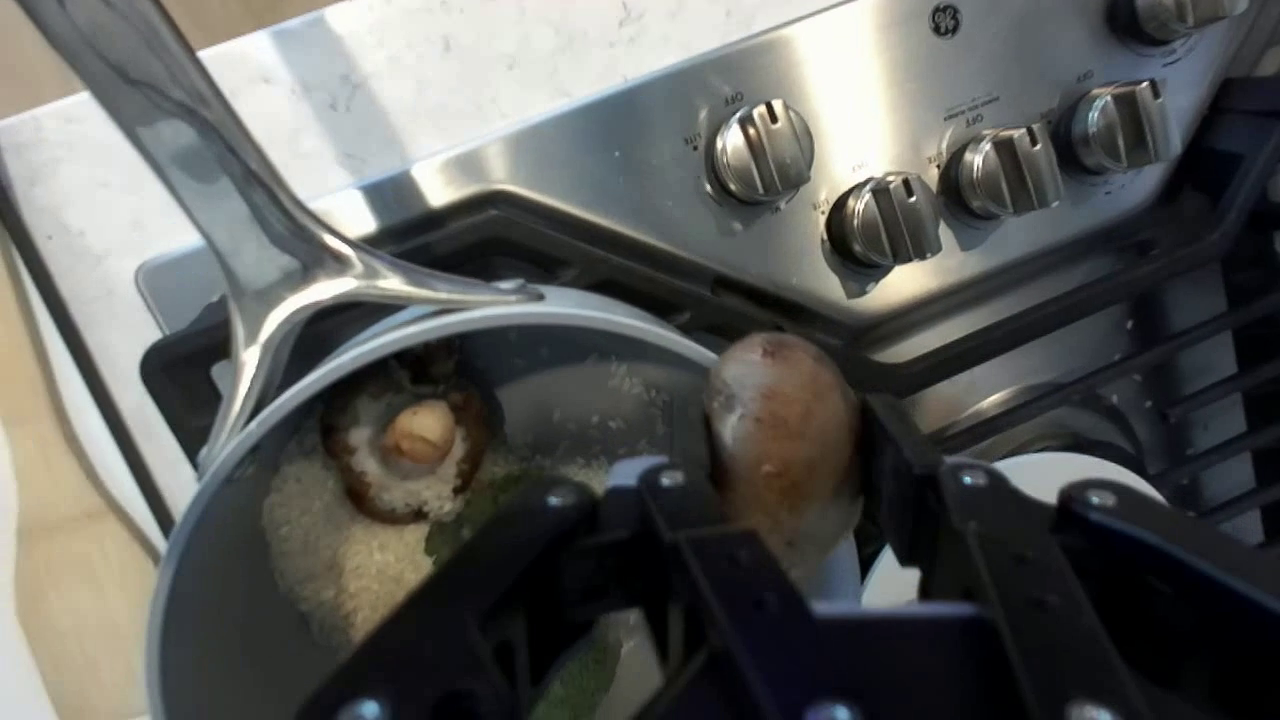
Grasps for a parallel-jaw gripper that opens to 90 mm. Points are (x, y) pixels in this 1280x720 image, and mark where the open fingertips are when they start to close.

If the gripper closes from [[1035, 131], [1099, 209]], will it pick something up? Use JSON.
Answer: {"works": false, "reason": "slips"}

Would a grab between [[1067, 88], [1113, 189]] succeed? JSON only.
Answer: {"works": true}

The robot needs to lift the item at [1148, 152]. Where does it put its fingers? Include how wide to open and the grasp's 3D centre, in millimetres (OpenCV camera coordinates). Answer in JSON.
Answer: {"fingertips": [[1063, 53], [1127, 213]], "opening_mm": 86, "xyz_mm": [220, -111, 358]}

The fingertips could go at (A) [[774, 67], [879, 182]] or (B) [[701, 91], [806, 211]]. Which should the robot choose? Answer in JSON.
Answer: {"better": "B", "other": "slips"}

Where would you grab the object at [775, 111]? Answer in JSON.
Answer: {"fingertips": [[740, 85], [768, 220]]}

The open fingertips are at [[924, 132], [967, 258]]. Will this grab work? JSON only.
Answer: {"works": false, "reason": "slips"}

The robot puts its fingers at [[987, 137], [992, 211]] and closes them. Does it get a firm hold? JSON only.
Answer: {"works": false, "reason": "too_narrow"}

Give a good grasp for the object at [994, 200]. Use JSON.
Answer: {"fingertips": [[988, 240], [991, 107]]}

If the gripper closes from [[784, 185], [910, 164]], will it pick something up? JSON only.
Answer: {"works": false, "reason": "slips"}

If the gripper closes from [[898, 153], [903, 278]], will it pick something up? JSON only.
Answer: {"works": true}

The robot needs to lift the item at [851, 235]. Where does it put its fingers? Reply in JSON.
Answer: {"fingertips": [[867, 284], [879, 152]]}

